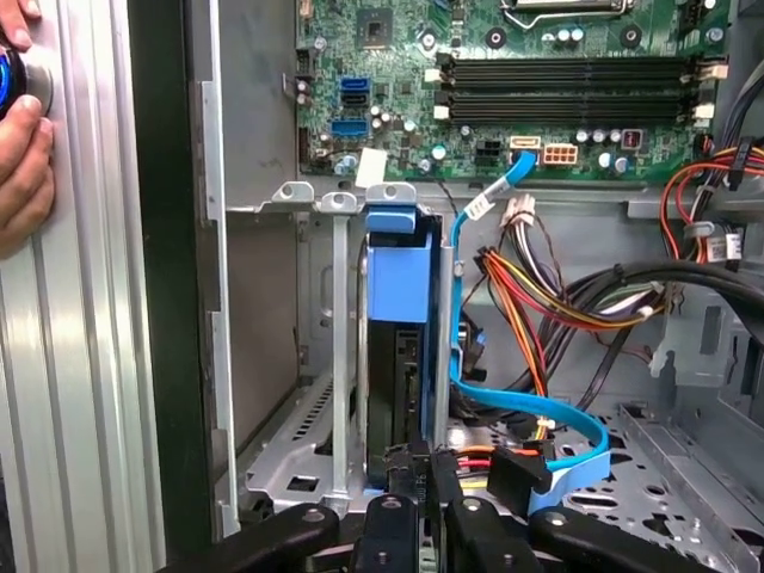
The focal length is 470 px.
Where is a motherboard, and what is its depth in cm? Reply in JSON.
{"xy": [449, 86], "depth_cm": 28.0}
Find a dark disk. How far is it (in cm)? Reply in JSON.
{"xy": [497, 36], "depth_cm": 27.8}
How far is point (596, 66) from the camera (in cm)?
26.9
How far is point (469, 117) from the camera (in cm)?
28.3
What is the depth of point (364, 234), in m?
0.18
